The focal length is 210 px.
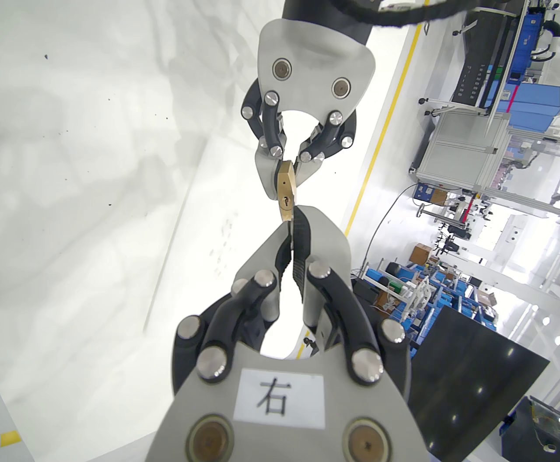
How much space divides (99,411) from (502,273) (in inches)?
297.68

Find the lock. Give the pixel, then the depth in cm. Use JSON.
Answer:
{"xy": [287, 189], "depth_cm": 18.1}

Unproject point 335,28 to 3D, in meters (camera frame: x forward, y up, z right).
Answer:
(0.116, 0.116, 0.032)

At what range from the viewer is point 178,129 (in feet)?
0.744

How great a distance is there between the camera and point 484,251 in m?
5.158

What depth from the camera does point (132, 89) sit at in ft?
0.615

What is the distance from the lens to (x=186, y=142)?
0.778 feet

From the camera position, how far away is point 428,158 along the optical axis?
297.2 cm

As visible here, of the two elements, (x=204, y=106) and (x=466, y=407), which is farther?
(x=466, y=407)

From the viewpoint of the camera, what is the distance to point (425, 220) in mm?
5085

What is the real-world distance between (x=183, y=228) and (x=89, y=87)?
0.565ft

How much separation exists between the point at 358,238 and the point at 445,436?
6.987ft

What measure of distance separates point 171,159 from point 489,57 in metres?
3.698

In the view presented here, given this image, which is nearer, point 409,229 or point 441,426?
point 441,426

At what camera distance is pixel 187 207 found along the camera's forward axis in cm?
26.5

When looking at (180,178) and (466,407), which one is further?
(466,407)

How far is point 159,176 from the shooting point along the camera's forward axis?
0.233 meters

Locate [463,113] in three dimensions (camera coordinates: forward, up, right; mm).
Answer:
(2633, 1478, 2447)
